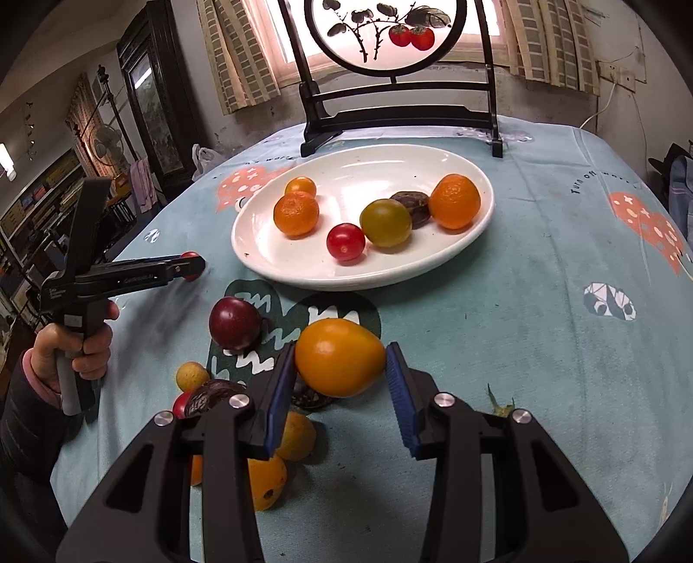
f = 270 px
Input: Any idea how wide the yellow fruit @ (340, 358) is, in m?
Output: 0.038
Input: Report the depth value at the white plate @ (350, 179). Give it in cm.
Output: 32.5
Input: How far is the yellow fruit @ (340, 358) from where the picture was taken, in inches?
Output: 4.1
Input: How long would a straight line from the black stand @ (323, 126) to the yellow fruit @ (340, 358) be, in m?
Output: 0.510
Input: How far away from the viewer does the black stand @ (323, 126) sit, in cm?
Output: 47.4
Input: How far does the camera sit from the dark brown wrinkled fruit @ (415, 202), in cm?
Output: 21.4
